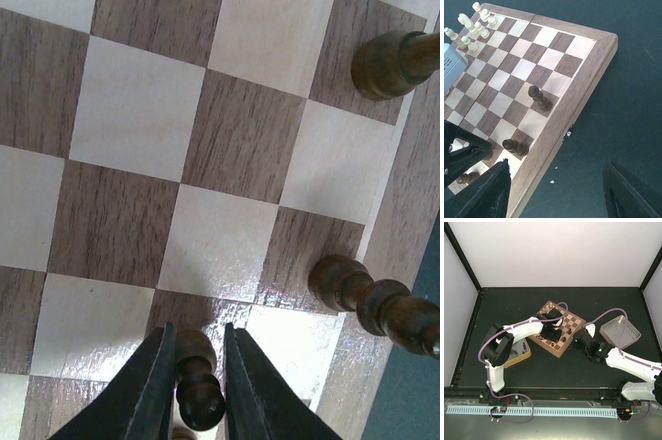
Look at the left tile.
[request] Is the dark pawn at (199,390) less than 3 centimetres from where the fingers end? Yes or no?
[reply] yes
